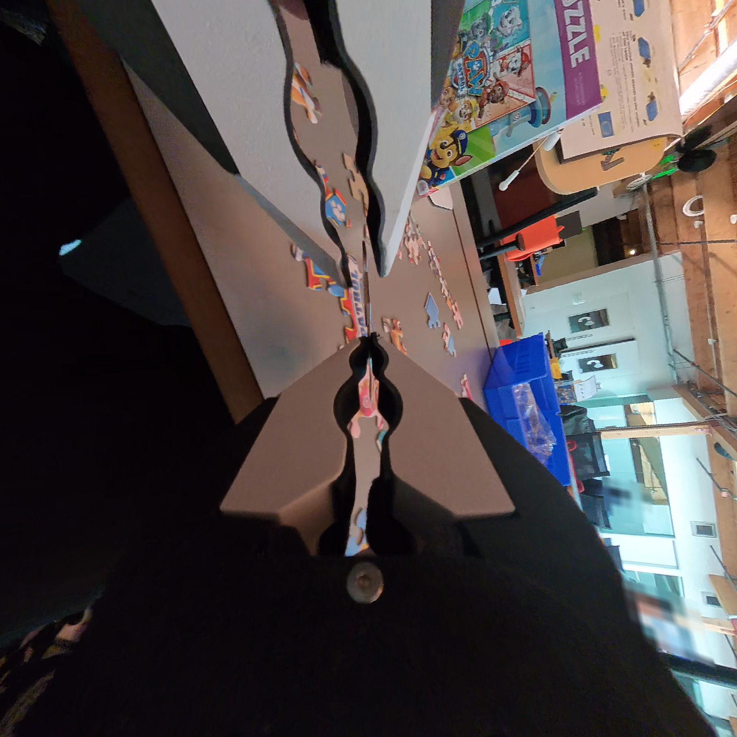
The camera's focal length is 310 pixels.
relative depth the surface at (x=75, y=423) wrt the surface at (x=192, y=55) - 0.11 metres
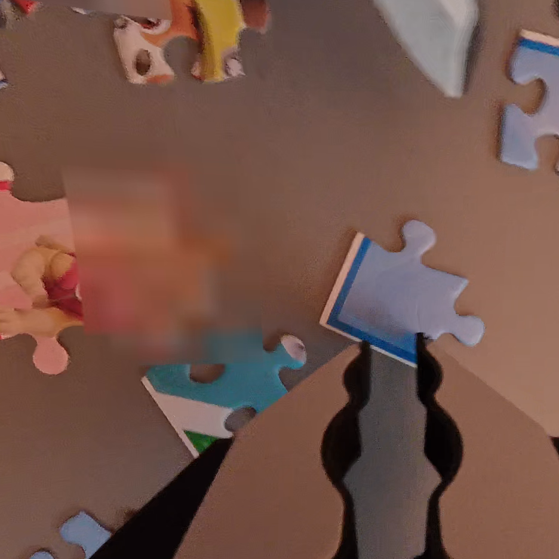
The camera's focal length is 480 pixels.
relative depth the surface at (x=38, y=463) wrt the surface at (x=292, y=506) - 0.09 metres
